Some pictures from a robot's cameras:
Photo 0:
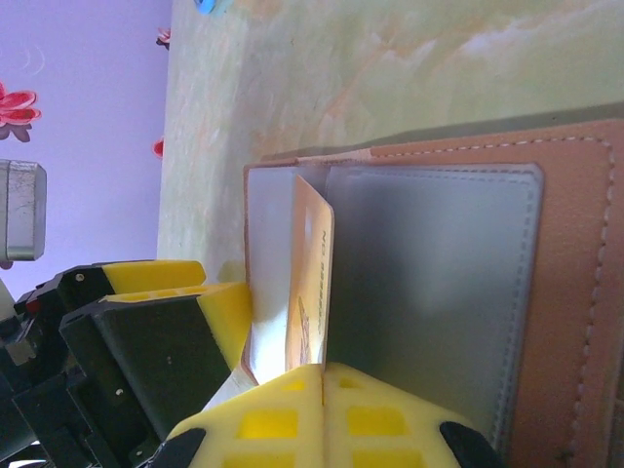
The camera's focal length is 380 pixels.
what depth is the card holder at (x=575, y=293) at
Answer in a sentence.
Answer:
As far as I can tell, the card holder at (x=575, y=293) is 6.2 cm from the camera.
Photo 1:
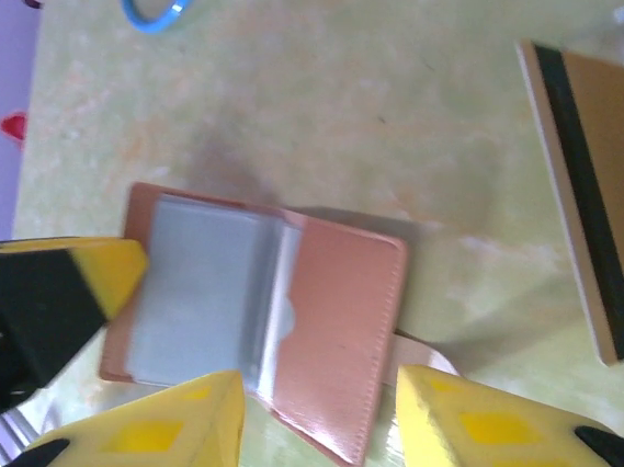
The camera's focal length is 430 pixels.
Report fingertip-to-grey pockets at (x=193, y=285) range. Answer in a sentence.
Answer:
The grey pockets at (x=193, y=285) lie roughly 14.1 cm from the fingertips.
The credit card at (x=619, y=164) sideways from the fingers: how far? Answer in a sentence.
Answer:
The lateral shift required before the jaws line up with the credit card at (x=619, y=164) is 8.6 cm right.
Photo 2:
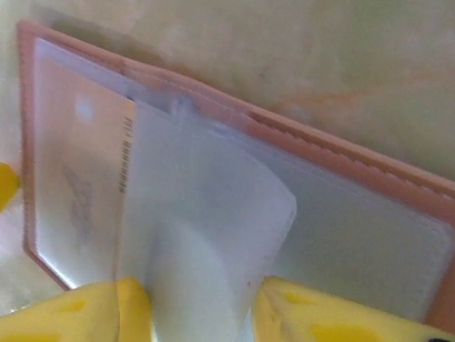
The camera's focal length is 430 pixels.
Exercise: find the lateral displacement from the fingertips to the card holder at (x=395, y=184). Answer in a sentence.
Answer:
Lining my fingers up with the card holder at (x=395, y=184) takes a sideways move of 4.1 cm right.
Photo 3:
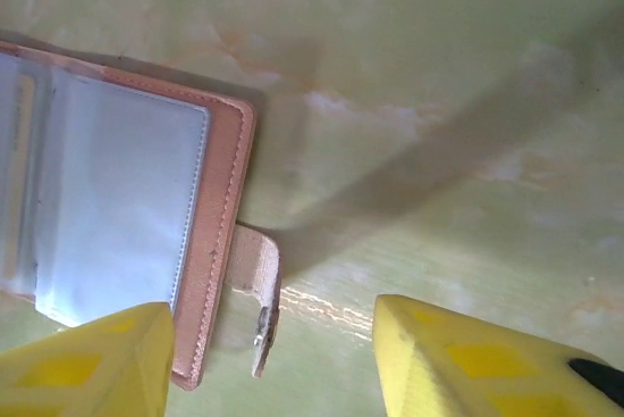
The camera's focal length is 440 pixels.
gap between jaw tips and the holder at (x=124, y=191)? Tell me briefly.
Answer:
Distance from the fingertips to the holder at (x=124, y=191): 8.7 cm.
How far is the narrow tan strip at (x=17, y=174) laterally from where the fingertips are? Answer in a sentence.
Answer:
Lining my fingers up with the narrow tan strip at (x=17, y=174) takes a sideways move of 10.5 cm left.
